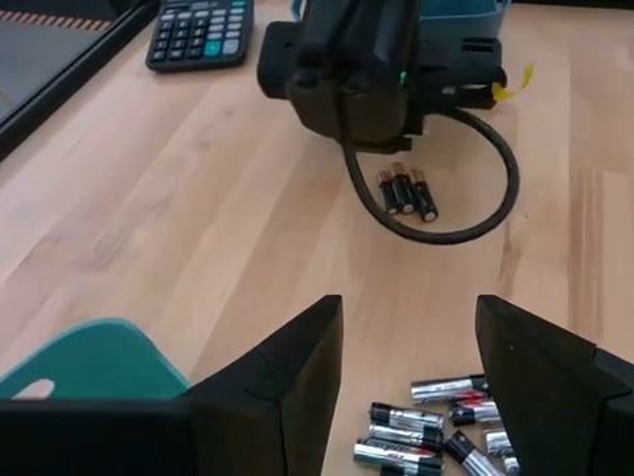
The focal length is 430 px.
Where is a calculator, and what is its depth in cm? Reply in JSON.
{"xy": [202, 28], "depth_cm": 50.9}
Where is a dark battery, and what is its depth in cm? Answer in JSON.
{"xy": [425, 205], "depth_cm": 33.8}
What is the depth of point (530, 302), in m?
0.294
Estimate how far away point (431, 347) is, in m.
0.280
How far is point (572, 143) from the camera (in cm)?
38.2
